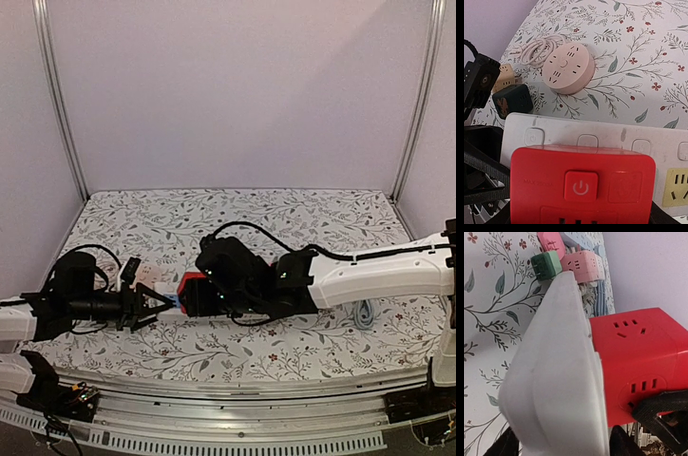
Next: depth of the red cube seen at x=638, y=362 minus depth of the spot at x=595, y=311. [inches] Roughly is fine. Around -16 in.
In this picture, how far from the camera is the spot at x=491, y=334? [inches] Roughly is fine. Around 8 in.
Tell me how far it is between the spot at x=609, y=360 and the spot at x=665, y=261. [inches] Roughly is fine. Around 30 in.
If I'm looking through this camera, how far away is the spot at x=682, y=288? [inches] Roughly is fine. Around 27 in.
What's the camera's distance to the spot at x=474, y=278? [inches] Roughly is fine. Around 7 in.
